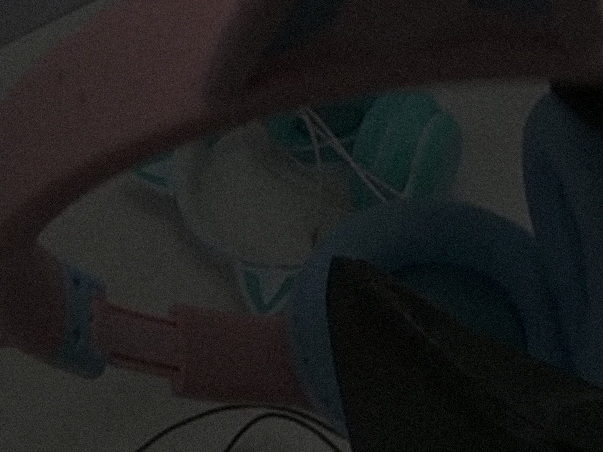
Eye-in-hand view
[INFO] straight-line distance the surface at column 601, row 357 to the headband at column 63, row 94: 13 centimeters
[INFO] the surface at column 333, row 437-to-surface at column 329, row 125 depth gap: 10 centimeters
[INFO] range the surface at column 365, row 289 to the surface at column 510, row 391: 4 centimeters
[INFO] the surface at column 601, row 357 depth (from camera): 21 centimeters
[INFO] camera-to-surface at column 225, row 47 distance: 12 centimeters
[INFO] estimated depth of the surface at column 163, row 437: 50 centimeters
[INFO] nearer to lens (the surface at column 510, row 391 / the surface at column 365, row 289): the surface at column 510, row 391
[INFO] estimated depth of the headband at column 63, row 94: 14 centimeters
